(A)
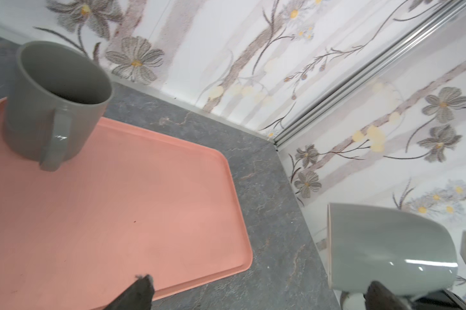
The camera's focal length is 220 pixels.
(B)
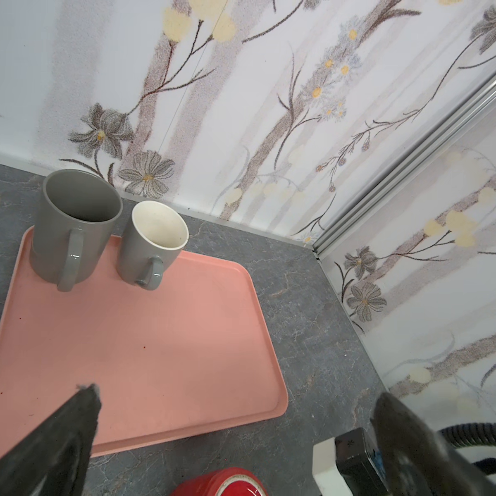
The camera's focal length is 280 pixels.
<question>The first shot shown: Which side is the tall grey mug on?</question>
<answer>Left.</answer>
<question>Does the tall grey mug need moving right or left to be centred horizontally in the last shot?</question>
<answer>Right.</answer>
